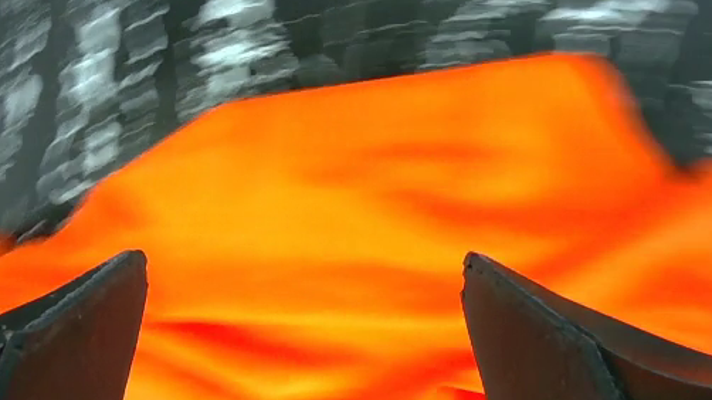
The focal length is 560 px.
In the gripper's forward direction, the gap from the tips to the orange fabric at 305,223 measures 143 mm.
